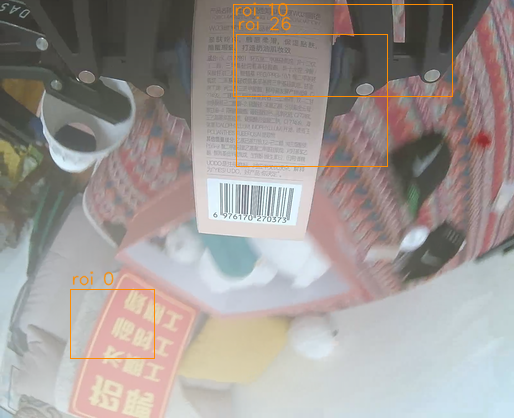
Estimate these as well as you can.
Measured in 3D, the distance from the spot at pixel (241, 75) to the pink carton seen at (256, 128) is 23 millimeters.
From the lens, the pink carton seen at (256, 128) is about 78 millimeters away.
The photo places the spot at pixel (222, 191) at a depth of 93 millimeters.
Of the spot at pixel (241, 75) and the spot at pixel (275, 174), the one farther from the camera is the spot at pixel (275, 174).
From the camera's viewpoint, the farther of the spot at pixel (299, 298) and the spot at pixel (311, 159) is the spot at pixel (299, 298).
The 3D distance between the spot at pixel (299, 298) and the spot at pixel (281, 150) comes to 339 millimeters.
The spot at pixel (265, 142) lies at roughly 80 millimeters from the camera.
